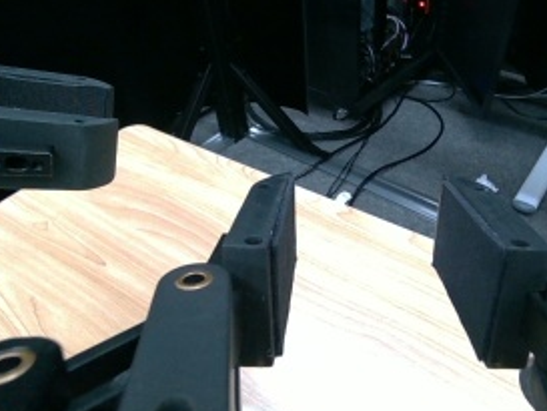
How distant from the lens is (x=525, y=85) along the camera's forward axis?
1.677 m

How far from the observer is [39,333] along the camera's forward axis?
1.251 feet

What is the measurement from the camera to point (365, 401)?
0.295 meters

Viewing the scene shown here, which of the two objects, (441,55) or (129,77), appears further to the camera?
(441,55)

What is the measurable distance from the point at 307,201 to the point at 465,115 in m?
1.396

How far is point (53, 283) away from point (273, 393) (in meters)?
0.234

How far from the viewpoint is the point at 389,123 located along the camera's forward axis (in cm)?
162.5

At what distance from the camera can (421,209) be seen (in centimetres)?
126.5

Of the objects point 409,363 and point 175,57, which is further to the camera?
point 175,57

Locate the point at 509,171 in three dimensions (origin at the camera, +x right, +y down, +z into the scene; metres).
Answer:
(0.779, -0.112, 1.344)

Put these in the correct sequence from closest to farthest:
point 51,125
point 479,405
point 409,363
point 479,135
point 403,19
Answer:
point 51,125
point 479,405
point 409,363
point 479,135
point 403,19

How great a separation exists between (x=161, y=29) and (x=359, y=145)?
74.2 cm

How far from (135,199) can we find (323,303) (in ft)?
0.810

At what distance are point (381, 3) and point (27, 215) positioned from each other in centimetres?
141.9

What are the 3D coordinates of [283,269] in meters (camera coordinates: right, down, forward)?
(0.002, 0.012, 0.085)

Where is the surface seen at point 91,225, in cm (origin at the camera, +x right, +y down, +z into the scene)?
(-18.3, 2.0, 47.1)

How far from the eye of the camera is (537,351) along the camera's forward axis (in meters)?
0.069

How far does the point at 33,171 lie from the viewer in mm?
146

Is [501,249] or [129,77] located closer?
[501,249]

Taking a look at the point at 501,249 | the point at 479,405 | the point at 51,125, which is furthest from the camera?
the point at 479,405

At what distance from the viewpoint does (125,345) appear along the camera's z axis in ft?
0.232

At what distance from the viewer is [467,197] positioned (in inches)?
3.54

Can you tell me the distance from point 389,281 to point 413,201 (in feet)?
3.248
